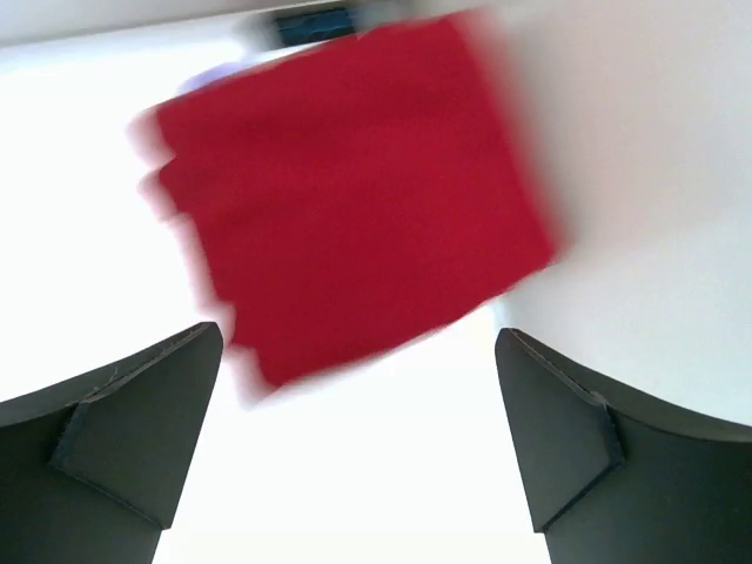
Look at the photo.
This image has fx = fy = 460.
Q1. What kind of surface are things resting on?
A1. A plain white surface

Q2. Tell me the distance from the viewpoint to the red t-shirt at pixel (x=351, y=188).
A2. Its depth is about 33.6 cm.

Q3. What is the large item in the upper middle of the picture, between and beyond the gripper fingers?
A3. A piece of red fabric, perhaps folded clothing

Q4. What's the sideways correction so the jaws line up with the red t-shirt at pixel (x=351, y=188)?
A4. Approximately 1.3 cm to the left.

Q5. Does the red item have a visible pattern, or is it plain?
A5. It looks plain

